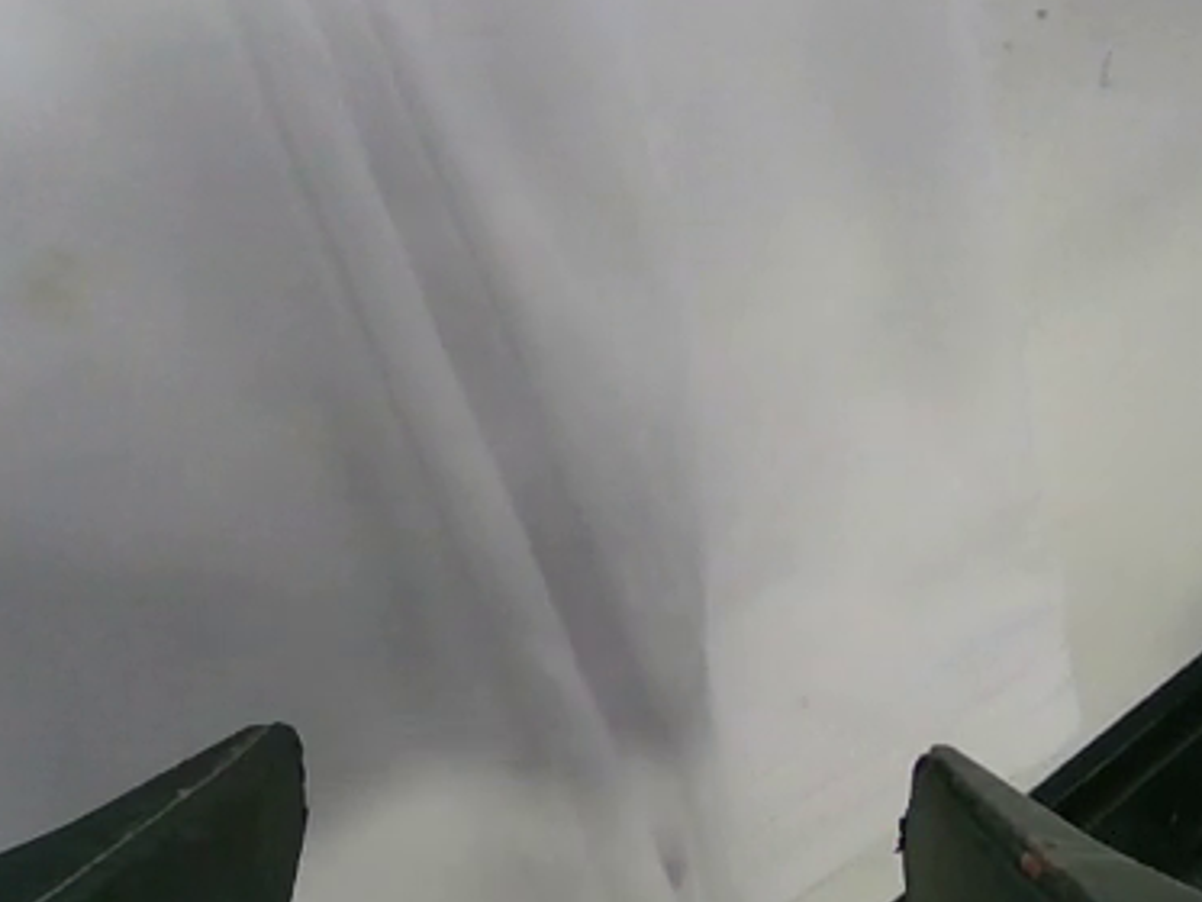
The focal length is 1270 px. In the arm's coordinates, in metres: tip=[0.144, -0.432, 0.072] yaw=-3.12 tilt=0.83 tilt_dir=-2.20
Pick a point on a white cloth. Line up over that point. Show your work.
White cloth: at (385, 291)
Where the gripper would land: (440, 670)
Offset right in the picture ≈ -0.007 m
Offset up in the picture ≈ 0.054 m
Picture right, in the arm's axes = (cos(yaw), sin(yaw)) = (cos(-3.12), sin(-3.12)) = (-1.000, -0.022)
Picture up, in the arm's axes = (-sin(yaw), cos(yaw)) = (0.022, -1.000)
Move = offset right × picture right + offset up × picture up = -0.007 × (-1.000, -0.022) + 0.054 × (0.022, -1.000) = (0.008, -0.054) m
Target = tip + move = (0.144, -0.432) + (0.008, -0.054) = (0.152, -0.486) m
Distance to move = √(0.008² + (-0.054)²) = 0.055 m
Lined up already (within 0.02 m)? 0.055 ≥ 0.02, so no
